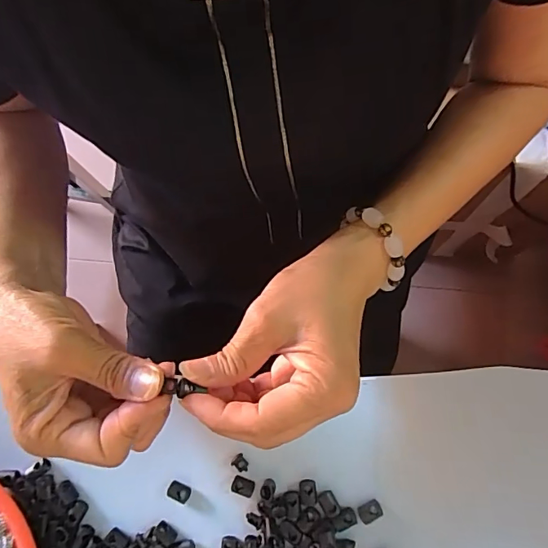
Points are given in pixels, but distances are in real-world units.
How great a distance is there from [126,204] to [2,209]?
18.8 centimetres

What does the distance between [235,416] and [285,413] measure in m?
0.025

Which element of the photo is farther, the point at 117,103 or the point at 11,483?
the point at 11,483

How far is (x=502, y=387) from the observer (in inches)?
12.08

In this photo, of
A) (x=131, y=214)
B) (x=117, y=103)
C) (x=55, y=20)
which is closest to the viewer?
(x=55, y=20)

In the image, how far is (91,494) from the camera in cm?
31.6

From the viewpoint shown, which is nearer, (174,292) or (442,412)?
(442,412)

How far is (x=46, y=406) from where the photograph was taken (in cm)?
23.9

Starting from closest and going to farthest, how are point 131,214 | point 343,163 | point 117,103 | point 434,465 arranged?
point 117,103, point 434,465, point 343,163, point 131,214

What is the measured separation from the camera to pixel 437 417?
30.8 centimetres

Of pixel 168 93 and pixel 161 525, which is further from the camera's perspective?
pixel 161 525

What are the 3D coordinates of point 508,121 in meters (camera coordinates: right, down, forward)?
(0.158, -0.103, 0.311)

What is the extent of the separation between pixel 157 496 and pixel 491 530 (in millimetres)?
218

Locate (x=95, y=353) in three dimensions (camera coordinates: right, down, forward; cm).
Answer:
(-9.2, 4.1, 23.7)

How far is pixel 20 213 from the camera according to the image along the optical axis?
1.028 ft

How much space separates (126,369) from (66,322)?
40mm

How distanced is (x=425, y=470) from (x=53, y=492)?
0.252 metres

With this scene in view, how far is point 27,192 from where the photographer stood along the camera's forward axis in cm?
33.1

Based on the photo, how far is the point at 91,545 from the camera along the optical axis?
1.002 ft

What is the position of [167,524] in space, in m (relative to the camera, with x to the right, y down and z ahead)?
(-0.071, 0.168, 0.308)

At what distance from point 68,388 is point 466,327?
92.3 centimetres

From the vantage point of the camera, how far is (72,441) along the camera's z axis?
0.237m

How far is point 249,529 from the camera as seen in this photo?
11.91 inches
